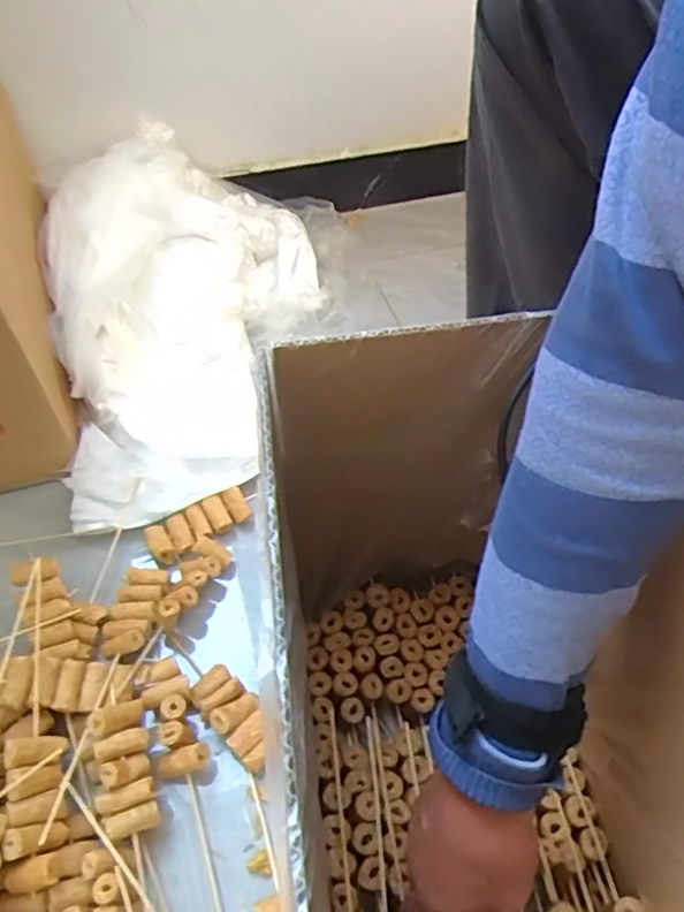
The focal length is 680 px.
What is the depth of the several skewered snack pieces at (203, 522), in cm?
64.5
